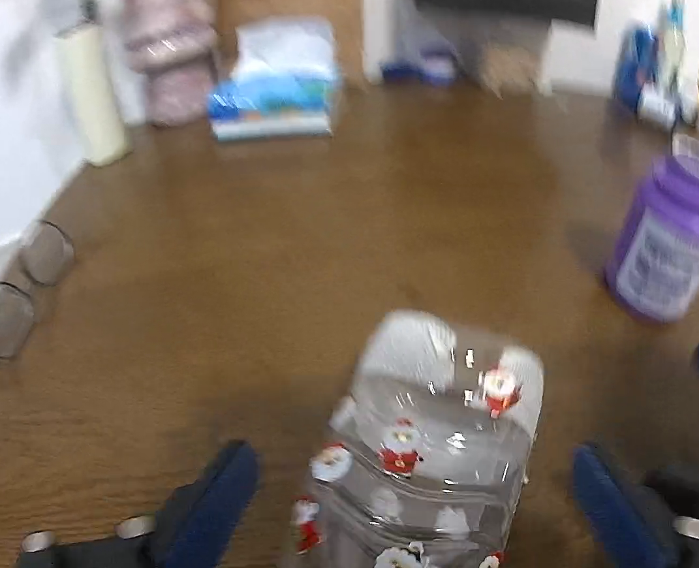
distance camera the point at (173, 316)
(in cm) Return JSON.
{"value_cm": 22.6}
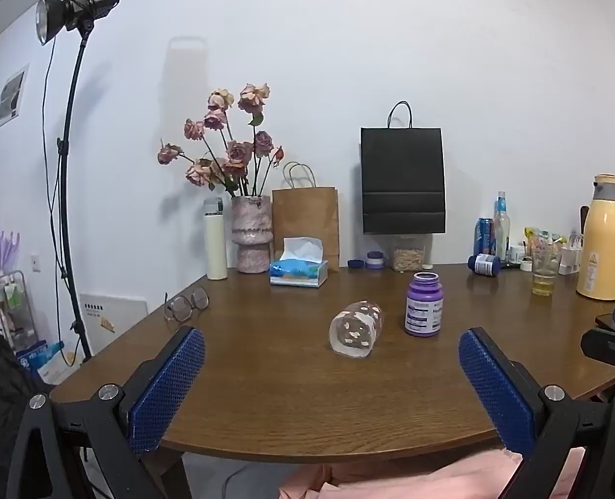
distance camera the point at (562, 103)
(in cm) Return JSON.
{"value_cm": 83.7}
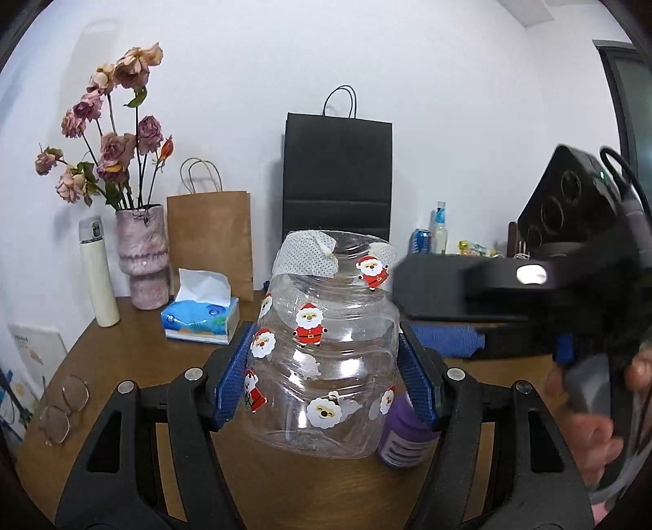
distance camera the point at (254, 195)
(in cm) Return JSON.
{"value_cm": 60.6}
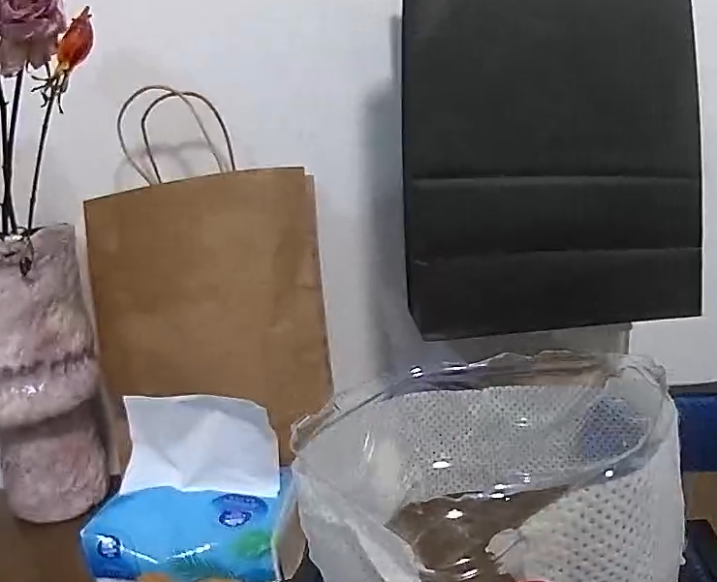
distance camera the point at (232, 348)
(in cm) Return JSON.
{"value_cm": 49.4}
